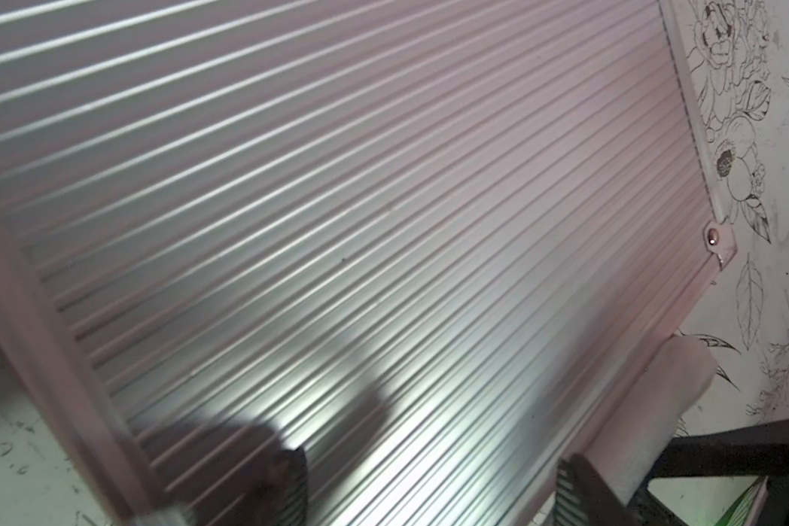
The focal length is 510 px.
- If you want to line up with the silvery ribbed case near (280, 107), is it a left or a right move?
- left
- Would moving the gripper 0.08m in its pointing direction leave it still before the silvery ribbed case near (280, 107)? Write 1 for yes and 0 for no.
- 0
